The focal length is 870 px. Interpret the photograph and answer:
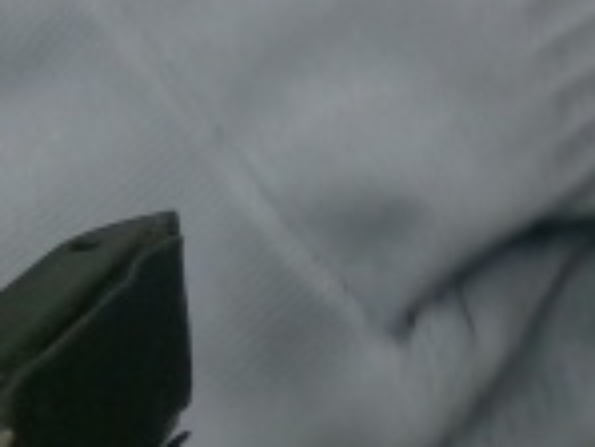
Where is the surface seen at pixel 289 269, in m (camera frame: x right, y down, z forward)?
(-0.001, 0.007, 0.137)

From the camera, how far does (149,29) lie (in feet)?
0.50

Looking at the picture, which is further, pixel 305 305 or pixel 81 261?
pixel 305 305

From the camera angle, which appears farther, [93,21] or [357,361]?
[93,21]

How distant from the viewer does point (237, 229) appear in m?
0.14

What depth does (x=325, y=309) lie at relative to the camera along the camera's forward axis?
13.7 centimetres

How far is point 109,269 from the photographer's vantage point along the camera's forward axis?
0.08 m

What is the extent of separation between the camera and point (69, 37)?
15.7cm

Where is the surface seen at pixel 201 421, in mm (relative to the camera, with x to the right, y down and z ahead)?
(-14, 30, 137)

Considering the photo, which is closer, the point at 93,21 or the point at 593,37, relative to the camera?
the point at 593,37

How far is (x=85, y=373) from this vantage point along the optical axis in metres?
0.08

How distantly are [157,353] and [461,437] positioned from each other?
0.06m

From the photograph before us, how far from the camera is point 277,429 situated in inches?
5.26

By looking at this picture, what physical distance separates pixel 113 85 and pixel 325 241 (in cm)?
4.6

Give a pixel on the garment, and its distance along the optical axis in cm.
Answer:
(421,93), 13.8 cm

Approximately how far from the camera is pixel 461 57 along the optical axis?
136 millimetres

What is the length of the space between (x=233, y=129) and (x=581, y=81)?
57 mm

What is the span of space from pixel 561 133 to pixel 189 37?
64 mm
